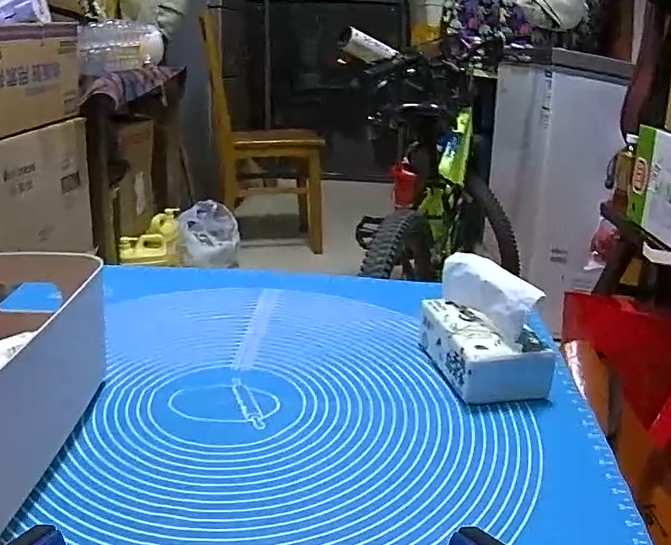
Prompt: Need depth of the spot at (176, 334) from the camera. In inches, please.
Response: 26.3 in

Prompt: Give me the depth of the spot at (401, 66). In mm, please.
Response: 1542 mm

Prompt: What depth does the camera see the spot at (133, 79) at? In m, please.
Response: 1.605 m

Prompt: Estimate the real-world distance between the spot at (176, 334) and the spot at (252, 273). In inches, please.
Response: 8.1 in

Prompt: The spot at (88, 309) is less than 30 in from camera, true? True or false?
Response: true

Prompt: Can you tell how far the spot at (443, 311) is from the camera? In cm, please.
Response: 62.6 cm

